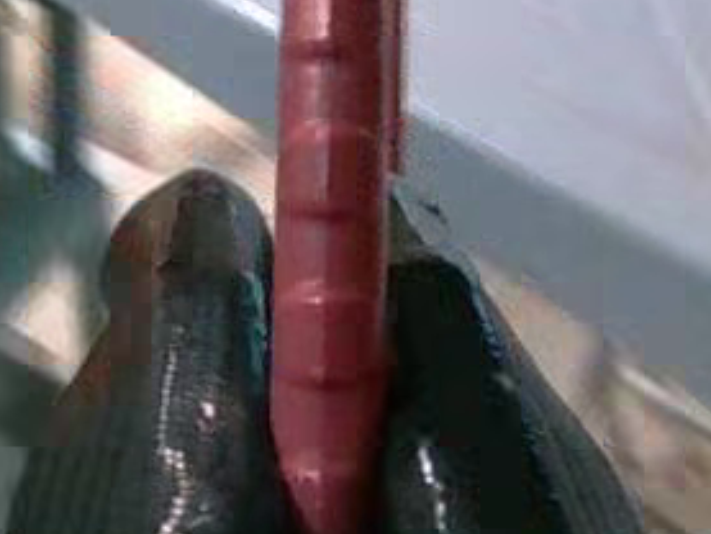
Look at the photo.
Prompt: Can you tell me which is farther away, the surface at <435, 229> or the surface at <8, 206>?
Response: The surface at <8, 206>.

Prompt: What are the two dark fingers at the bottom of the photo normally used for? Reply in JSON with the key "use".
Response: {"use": "gripping and holding objects"}

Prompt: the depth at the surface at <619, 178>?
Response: About 31.4 cm.

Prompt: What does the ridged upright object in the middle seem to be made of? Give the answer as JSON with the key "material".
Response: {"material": "plastic"}

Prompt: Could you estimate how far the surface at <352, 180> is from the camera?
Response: About 6.6 cm.

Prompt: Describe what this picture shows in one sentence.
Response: A close-up, blurry view of two black gripper fingers on either side of a reddish, ridged, upright object, with a pale surface and a grey band behind it.

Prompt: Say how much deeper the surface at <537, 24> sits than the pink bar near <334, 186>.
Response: About 30.8 cm.

